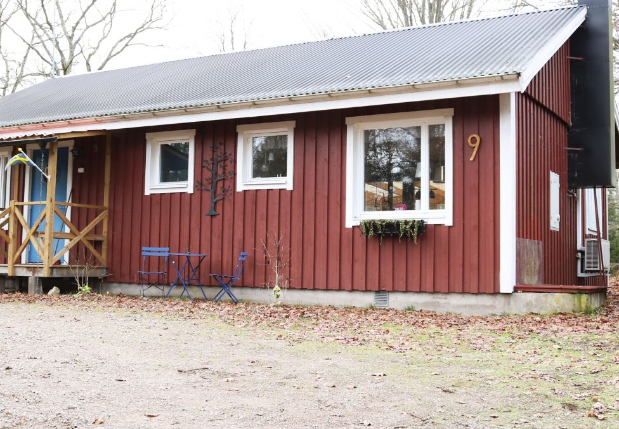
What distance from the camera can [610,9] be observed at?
13278 mm

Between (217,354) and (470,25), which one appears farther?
(470,25)

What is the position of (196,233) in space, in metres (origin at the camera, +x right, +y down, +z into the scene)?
(-1.86, 0.31, 12.52)

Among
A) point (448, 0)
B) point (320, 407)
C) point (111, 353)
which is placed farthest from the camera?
point (448, 0)

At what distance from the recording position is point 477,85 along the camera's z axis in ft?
31.6

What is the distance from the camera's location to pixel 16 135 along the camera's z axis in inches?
511

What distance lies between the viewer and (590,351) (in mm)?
7157

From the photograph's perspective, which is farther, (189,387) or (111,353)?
(111,353)

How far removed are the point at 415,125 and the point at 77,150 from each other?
645 cm

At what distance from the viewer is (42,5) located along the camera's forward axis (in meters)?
28.8

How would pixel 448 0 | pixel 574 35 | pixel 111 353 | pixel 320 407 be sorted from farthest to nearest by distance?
pixel 448 0 → pixel 574 35 → pixel 111 353 → pixel 320 407

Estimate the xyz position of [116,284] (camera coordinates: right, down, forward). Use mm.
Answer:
(-3415, 1239, 13332)

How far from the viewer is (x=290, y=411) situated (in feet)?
16.4

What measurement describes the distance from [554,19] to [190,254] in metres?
7.14

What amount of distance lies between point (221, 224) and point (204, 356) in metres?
5.61

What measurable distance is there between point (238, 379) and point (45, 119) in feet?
29.1

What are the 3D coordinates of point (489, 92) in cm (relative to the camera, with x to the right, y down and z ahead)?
(225, -153, 957)

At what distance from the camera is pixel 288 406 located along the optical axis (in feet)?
16.8

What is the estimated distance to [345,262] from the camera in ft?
36.7

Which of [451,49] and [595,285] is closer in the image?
[451,49]

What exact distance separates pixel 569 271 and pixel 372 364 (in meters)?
8.10

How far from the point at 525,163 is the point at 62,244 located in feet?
27.6

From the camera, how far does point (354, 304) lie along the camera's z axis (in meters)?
11.1
